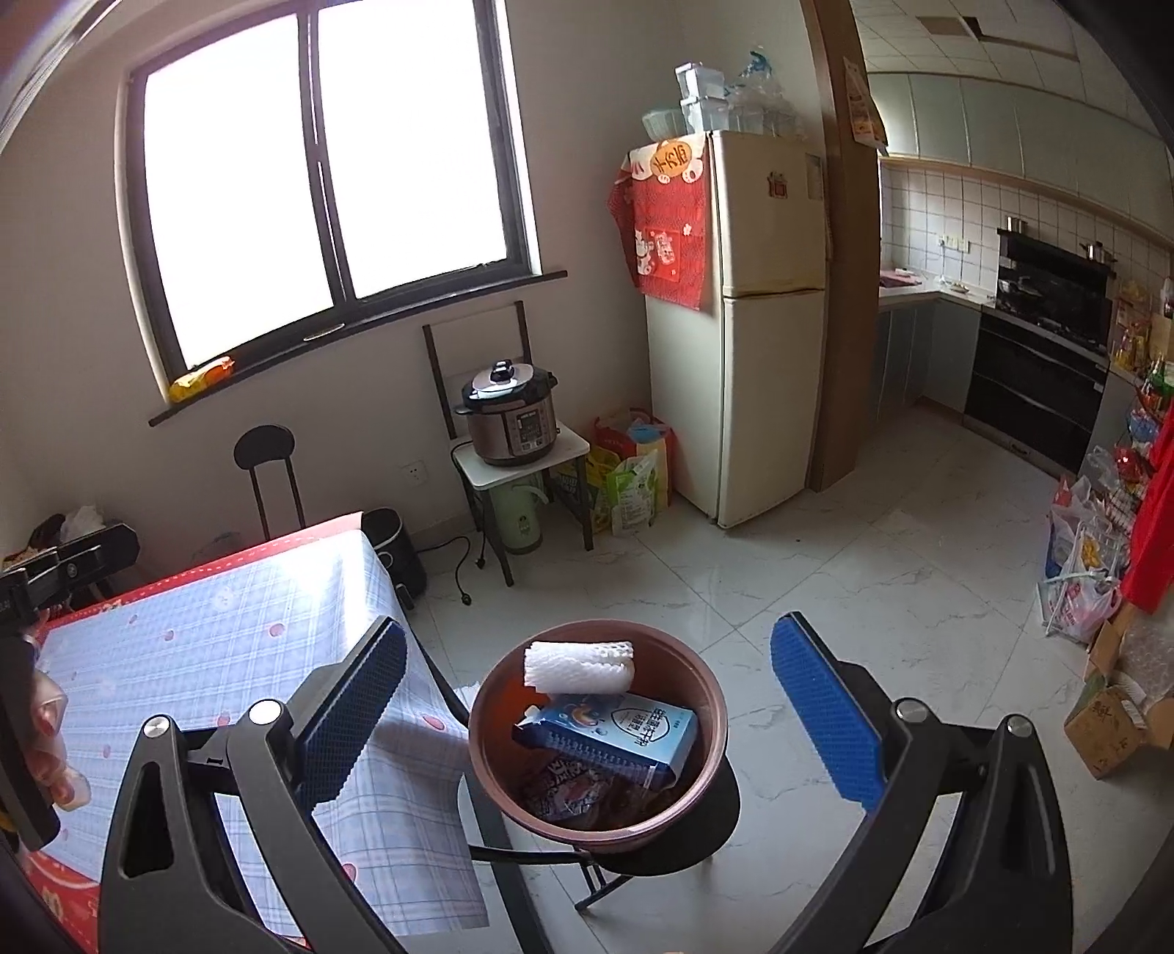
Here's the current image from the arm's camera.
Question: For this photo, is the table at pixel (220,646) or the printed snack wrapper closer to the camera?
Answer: The printed snack wrapper

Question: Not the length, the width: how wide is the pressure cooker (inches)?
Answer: 11.1 inches

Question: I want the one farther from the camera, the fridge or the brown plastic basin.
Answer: The fridge

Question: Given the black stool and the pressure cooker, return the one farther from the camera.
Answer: The pressure cooker

